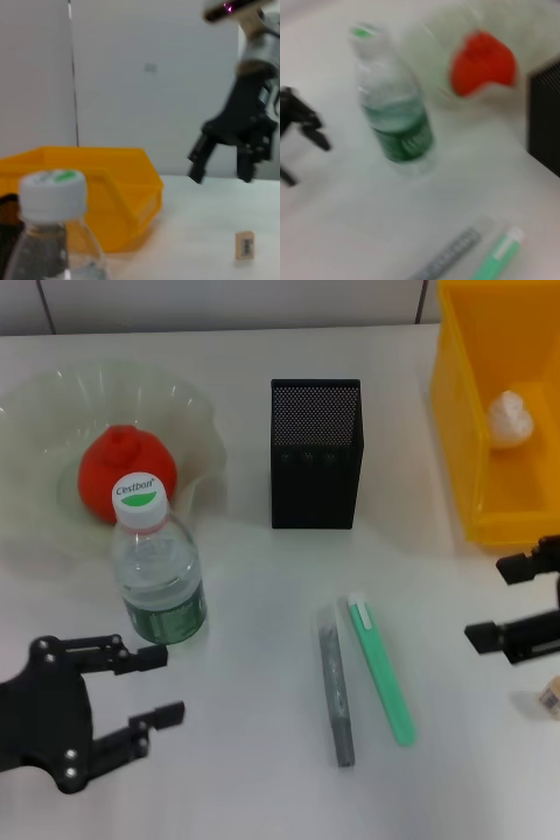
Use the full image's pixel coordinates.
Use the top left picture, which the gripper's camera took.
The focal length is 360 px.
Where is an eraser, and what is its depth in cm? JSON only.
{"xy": [244, 245], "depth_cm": 43.8}
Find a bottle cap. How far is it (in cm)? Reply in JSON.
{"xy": [52, 188], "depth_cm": 16.4}
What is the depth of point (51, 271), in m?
0.17
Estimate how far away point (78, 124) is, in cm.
90.9
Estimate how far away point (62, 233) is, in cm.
17.1
